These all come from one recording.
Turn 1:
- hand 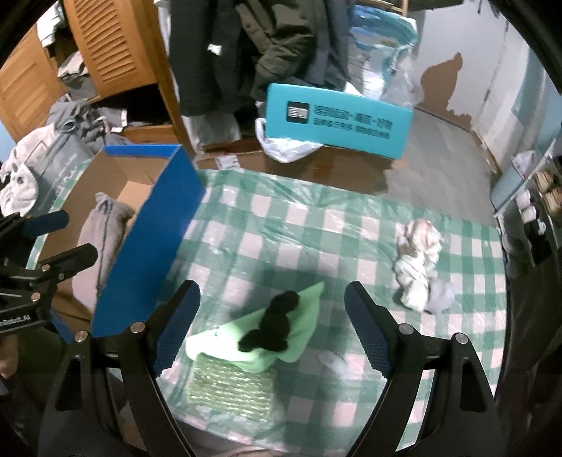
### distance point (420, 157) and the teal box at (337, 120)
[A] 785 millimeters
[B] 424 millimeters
[A]

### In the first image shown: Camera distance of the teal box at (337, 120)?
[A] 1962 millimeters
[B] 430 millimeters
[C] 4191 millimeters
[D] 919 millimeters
[B]

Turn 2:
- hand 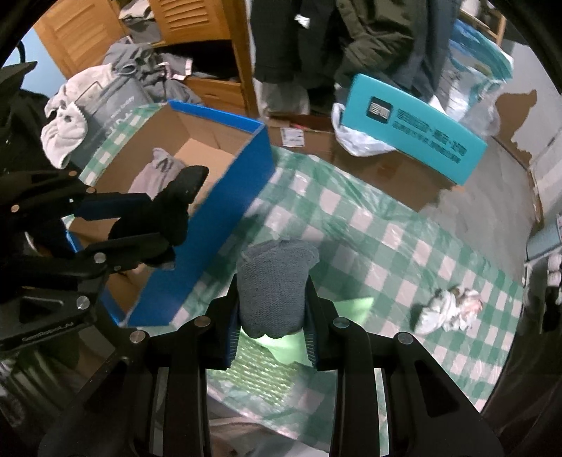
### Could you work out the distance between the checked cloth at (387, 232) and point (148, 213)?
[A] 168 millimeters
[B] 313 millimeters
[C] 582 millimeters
[B]

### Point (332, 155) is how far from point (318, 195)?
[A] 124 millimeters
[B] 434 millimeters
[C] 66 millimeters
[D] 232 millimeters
[B]

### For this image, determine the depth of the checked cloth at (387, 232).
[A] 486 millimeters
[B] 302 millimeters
[B]

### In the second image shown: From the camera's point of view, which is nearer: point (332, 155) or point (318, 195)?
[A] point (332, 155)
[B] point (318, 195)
[B]

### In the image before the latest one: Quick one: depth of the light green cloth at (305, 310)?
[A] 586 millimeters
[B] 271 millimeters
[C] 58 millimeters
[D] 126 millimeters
[B]

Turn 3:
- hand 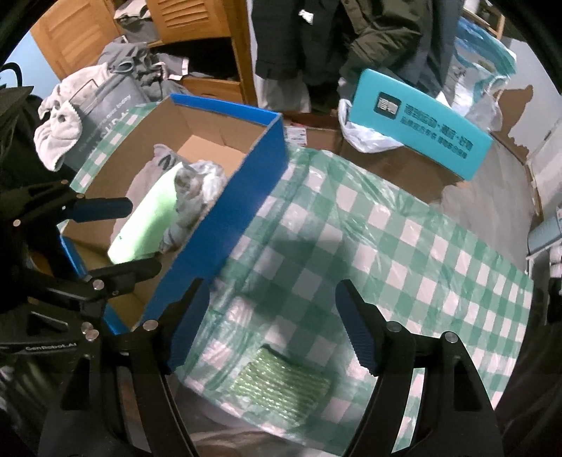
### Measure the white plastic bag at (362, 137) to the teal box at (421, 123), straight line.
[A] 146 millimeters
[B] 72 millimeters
[A]

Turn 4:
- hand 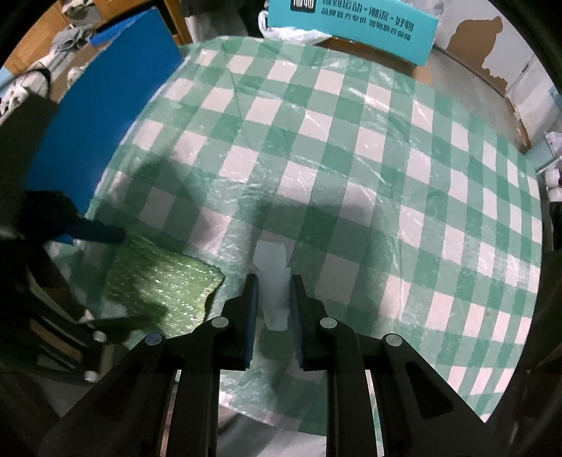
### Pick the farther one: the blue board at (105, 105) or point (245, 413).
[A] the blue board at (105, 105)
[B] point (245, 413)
[A]

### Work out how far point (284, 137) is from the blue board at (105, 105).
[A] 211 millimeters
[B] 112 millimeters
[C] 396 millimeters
[A]

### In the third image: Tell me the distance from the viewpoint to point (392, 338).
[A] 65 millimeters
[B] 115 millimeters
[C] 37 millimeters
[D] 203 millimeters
[A]

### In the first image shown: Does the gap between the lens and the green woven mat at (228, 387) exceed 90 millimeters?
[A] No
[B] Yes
[B]

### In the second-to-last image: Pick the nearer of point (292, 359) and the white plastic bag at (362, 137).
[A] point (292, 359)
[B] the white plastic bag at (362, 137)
[A]

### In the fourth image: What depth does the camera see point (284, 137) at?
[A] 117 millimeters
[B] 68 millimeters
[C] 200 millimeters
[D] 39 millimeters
[C]

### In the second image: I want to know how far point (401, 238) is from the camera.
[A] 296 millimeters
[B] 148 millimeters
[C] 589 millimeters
[A]

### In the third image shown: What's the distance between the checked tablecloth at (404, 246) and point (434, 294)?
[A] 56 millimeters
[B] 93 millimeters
[B]

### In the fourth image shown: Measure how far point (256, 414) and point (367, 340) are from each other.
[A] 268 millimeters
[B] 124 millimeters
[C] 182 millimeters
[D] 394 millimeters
[B]

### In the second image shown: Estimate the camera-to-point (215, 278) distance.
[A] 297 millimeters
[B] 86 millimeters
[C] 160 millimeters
[A]

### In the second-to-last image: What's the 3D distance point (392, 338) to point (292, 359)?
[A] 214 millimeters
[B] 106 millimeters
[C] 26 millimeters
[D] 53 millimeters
[A]

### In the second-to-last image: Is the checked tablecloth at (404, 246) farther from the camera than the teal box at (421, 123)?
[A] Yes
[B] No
[B]

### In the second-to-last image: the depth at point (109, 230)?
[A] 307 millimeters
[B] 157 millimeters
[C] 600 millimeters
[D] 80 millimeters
[A]

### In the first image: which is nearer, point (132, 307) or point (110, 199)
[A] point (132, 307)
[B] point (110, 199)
[A]

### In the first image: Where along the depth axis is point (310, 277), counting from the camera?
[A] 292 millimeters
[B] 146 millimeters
[A]

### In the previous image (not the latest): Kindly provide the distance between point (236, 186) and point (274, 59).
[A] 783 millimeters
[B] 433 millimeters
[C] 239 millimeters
[B]

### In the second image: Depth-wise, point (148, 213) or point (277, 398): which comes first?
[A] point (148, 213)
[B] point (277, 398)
[A]

